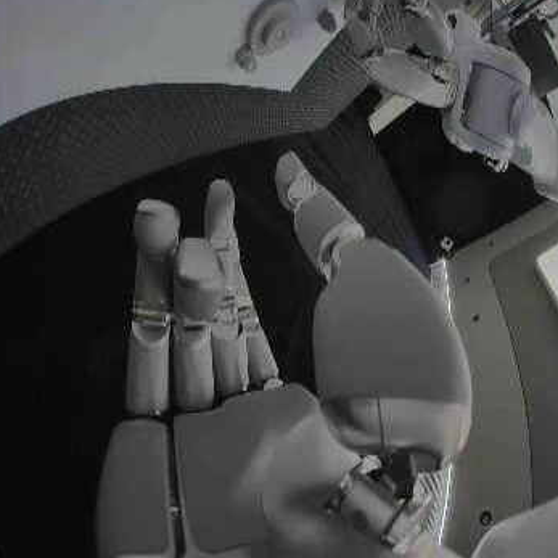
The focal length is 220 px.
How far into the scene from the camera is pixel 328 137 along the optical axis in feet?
6.17

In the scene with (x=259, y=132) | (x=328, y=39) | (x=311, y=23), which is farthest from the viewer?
(x=259, y=132)

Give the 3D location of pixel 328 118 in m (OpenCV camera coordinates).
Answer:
(0.168, -0.433, 0.637)

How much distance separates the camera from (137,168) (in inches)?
8.94

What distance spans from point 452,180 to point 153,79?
3700 millimetres

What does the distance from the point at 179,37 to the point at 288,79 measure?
222 millimetres

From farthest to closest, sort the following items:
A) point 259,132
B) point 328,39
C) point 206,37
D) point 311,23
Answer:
1. point 259,132
2. point 328,39
3. point 311,23
4. point 206,37

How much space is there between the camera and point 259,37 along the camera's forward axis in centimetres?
16.1

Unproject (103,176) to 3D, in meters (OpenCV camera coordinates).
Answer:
(-0.200, -0.090, 0.187)

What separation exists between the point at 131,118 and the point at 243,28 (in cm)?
13.1

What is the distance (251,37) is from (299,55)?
12.8cm

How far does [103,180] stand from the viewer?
0.630 ft

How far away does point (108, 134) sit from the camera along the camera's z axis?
5.90 inches

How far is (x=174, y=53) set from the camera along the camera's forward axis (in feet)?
0.44

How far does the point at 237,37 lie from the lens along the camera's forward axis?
16.0 cm

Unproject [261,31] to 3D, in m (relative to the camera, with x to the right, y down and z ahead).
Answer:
(-0.018, -0.192, 0.155)

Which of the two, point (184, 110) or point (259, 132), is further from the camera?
point (259, 132)

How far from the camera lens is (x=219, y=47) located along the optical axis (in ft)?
0.52

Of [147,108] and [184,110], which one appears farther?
[184,110]

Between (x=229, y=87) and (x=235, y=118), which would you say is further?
(x=235, y=118)

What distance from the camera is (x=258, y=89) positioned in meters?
0.27

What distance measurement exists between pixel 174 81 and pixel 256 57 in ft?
0.35

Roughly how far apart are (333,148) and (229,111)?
75.84 inches
